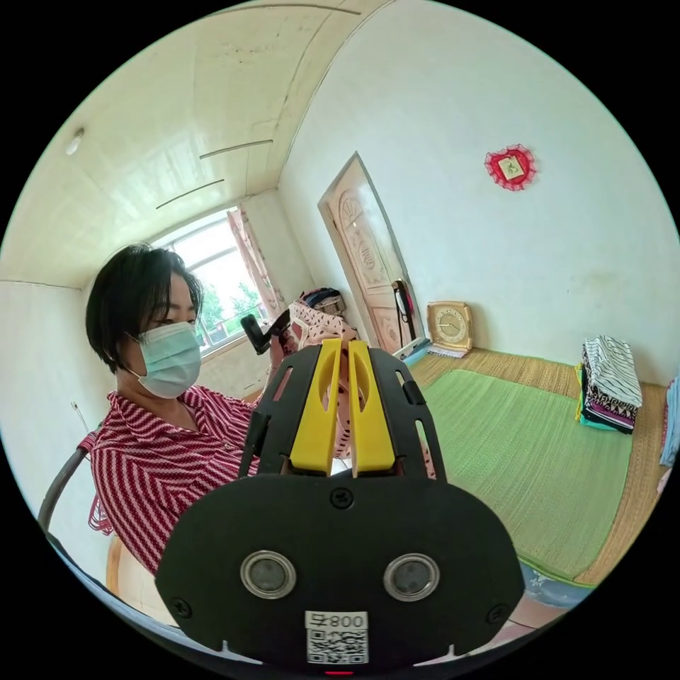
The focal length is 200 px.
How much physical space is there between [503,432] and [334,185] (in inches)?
96.32

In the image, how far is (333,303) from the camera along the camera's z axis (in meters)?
2.578

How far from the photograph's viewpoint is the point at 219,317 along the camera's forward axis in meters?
2.872

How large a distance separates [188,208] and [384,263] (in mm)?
2964

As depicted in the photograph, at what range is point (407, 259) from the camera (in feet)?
4.763

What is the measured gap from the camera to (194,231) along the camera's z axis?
2.462m

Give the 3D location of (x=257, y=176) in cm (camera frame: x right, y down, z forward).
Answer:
(-123.8, -253.1, 215.9)

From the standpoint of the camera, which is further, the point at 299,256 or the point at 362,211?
the point at 299,256

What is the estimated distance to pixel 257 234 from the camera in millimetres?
2708

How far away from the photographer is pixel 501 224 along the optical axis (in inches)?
28.23

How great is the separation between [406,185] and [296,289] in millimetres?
2354

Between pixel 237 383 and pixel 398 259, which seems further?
pixel 237 383

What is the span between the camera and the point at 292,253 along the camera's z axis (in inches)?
117.88

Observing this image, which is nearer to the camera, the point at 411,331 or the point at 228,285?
the point at 411,331

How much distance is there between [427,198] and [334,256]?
4.856 ft

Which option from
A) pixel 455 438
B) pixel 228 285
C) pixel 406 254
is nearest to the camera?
pixel 455 438

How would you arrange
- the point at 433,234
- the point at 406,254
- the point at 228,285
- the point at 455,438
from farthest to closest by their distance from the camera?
the point at 228,285 > the point at 406,254 > the point at 433,234 > the point at 455,438

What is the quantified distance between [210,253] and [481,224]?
11.782ft

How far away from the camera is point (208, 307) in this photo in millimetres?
2792

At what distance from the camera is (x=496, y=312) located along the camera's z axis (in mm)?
1015

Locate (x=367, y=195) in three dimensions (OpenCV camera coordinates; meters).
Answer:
(0.237, -1.318, 1.423)

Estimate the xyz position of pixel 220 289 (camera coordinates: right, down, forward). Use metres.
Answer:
(-1.959, -0.942, 2.826)

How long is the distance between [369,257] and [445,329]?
3.459 ft
